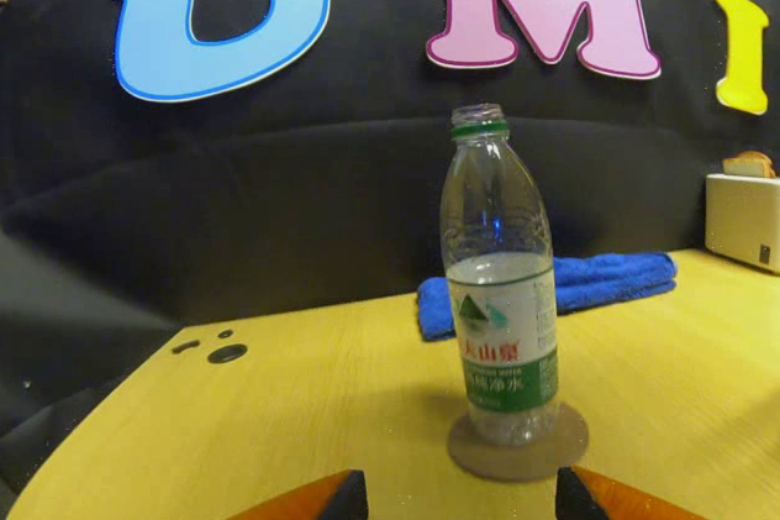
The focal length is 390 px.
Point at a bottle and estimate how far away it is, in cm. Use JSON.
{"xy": [493, 211], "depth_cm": 19.4}
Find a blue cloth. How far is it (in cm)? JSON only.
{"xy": [602, 279], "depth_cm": 47.4}
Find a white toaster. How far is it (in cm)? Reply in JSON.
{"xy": [762, 209], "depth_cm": 47.2}
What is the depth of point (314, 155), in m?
0.430
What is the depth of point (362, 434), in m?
0.270
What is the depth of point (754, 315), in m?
0.364
